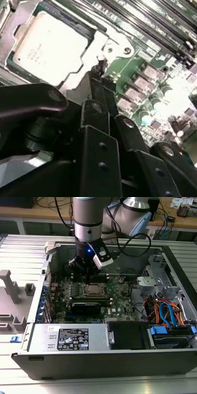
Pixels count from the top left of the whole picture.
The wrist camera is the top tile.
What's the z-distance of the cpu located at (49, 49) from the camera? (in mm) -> approx. 191 millimetres
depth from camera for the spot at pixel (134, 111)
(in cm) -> approx. 22.8 centimetres
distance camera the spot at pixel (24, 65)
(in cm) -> approx. 19.6 centimetres
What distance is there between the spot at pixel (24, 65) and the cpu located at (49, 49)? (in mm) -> approx. 21 millimetres
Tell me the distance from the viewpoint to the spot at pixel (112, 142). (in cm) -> approx. 9.8 centimetres
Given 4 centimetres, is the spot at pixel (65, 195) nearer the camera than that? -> no
